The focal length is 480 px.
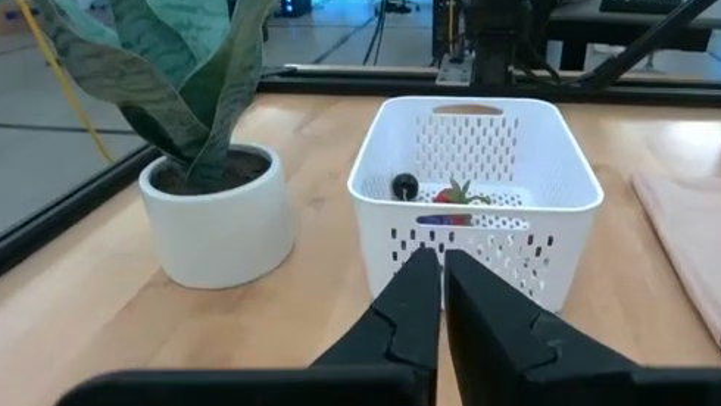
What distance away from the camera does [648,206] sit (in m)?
0.390

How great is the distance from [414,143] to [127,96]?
23.8cm

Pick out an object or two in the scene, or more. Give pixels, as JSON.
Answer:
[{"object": "tupperware", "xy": [474, 194]}]

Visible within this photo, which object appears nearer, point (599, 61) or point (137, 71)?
point (137, 71)

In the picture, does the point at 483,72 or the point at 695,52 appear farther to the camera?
the point at 695,52

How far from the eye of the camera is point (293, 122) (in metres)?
0.630

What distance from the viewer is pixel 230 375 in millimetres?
37

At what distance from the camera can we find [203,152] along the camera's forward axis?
323 mm

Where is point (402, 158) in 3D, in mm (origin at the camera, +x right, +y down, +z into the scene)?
(39, -42, 438)

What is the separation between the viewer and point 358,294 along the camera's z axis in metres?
0.332

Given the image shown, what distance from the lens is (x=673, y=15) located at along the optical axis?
0.596 metres

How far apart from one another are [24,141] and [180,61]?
3165 millimetres

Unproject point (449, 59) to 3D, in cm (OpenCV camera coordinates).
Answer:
(14.5, -23.4, 75.9)

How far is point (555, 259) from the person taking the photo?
276 mm

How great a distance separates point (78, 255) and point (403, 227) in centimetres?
27.8

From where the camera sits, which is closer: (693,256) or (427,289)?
(427,289)

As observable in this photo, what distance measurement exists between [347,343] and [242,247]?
28.4 centimetres

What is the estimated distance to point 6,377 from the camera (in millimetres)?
292
